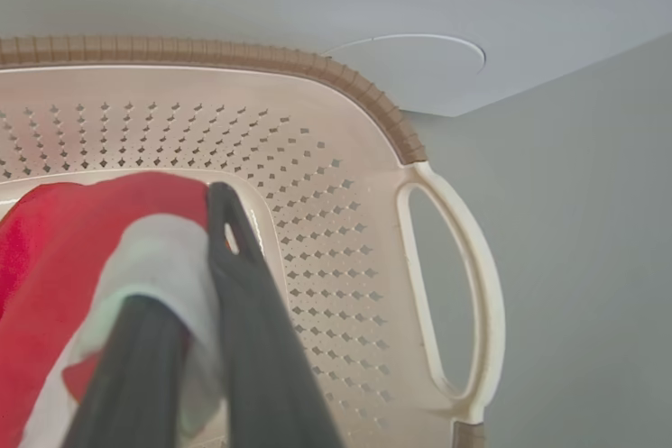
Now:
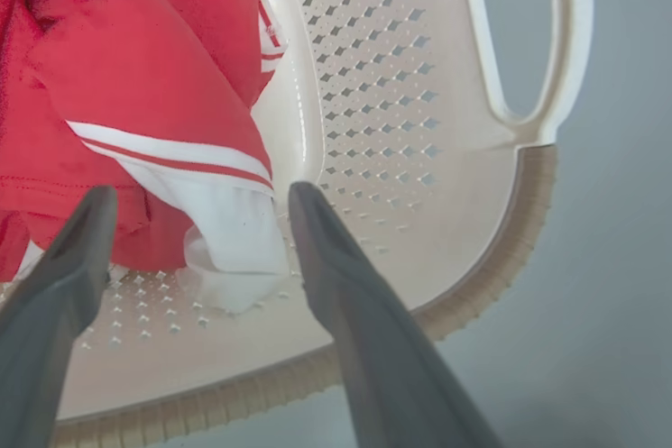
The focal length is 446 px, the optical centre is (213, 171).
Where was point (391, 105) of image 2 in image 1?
[350, 339]
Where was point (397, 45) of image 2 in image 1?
[355, 290]
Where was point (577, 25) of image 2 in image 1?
[494, 332]
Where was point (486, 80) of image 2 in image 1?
[427, 349]
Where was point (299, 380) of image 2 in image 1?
out of view
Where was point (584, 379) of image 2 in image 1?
out of view
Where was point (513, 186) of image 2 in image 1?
out of view
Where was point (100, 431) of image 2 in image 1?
out of view
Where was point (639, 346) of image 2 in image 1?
out of view
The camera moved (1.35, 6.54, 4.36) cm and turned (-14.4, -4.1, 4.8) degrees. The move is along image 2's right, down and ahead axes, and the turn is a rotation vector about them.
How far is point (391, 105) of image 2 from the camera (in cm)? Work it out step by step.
In image 1: (350, 339)
Lens distortion: small
Corrected for the turn = (350, 339) rotated by (14.4, 4.1, -4.8) degrees = (386, 210)
Shift in y = 210 - 105 = 105 px
Pixels from centre = 210 - 171 = 39 px
Depth = (focal length × move down - pixels from centre × move ahead) / shift = (446 × 6.54 - 39 × 4.36) / 105 = (2916.84 - 170.04) / 105 = 2746.8 / 105 = 26.2 cm
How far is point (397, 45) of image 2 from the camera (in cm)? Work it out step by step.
In image 1: (355, 290)
Lens distortion: small
Corrected for the turn = (355, 290) rotated by (14.4, 4.1, -4.8) degrees = (391, 163)
Shift in y = 163 - 45 = 118 px
Pixels from centre = 163 - 171 = -8 px
Depth = (focal length × move down - pixels from centre × move ahead) / shift = (446 × 6.54 - (-8) × 4.36) / 118 = (2916.84 - (-34.88)) / 118 = 2951.72 / 118 = 25.0 cm
